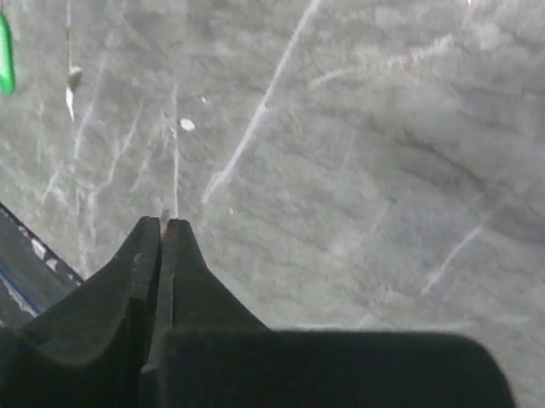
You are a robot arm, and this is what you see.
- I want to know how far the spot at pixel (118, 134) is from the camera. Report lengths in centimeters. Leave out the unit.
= 26.0
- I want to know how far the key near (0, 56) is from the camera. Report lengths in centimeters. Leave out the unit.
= 30.7
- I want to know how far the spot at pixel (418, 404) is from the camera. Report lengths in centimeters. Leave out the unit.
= 3.3
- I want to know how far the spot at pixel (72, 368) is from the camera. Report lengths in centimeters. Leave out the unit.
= 4.1
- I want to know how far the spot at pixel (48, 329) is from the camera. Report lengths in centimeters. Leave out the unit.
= 7.6
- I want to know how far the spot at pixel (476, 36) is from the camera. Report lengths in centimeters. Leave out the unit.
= 14.6
